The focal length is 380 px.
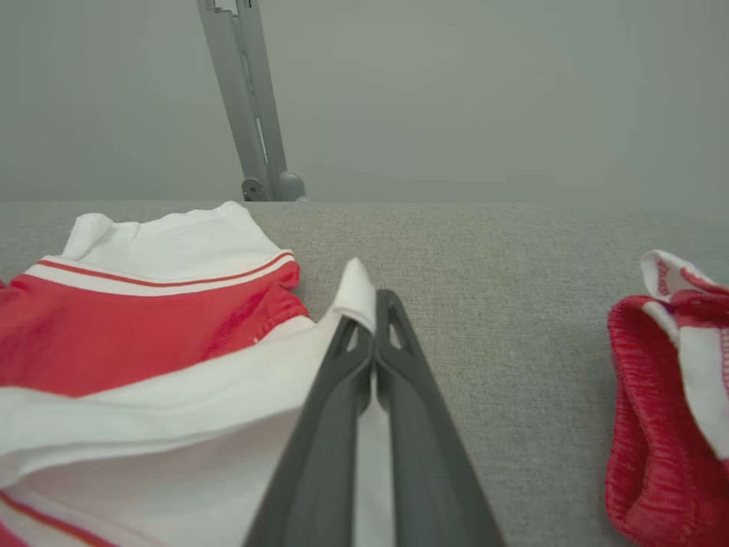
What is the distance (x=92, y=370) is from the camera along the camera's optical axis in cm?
17.0

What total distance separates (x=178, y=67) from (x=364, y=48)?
25.8 cm

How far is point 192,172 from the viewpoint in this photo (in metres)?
0.614

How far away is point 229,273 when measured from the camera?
8.77 inches

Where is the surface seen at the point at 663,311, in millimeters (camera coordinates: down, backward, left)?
(14, -137, -110)

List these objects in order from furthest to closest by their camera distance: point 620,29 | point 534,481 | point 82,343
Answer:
point 620,29
point 82,343
point 534,481

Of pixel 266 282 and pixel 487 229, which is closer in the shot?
pixel 266 282

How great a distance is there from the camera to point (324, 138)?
0.574 m

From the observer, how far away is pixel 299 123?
0.561 m

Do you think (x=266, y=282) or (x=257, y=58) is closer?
(x=266, y=282)

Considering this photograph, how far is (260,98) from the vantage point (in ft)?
1.770

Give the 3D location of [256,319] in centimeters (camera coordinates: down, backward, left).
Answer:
(2.4, -19.2, 5.5)

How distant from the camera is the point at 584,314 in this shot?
207 mm

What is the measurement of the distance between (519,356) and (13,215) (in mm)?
414

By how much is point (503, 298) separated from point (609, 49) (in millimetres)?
441

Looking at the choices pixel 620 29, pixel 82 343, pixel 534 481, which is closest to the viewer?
pixel 534 481

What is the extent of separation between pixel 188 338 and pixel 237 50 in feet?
1.522

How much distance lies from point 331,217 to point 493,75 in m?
0.350

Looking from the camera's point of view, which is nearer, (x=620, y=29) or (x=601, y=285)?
(x=601, y=285)

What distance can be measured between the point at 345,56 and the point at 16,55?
469 millimetres

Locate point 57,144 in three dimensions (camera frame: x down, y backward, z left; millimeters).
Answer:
(-209, -589, 499)

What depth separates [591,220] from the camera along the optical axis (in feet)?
0.970

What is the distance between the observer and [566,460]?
0.147 metres
